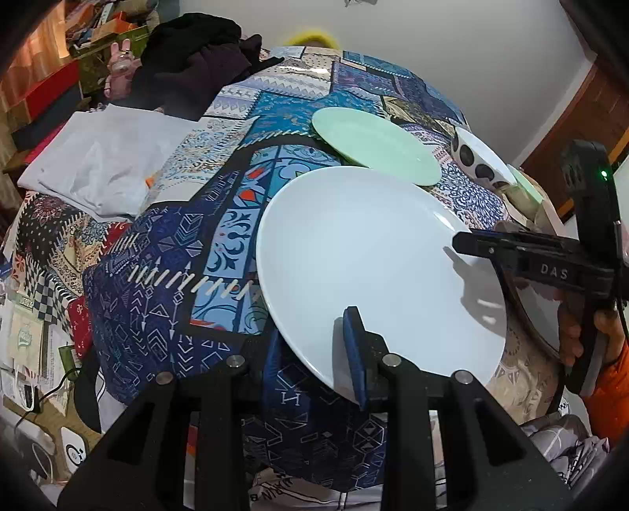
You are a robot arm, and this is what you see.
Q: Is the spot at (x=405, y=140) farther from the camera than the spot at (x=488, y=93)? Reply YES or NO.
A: NO
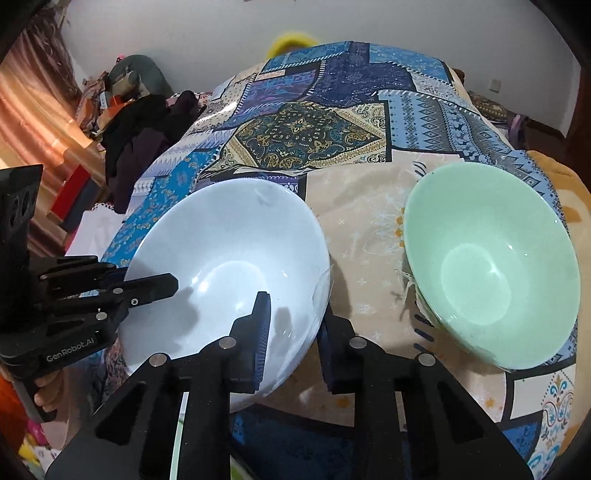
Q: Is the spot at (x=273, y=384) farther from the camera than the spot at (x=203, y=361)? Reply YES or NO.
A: YES
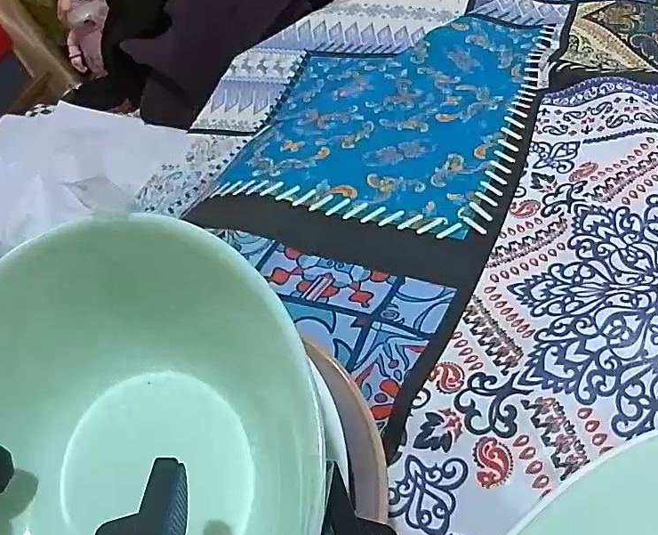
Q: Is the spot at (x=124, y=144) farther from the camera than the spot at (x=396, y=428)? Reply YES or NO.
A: YES
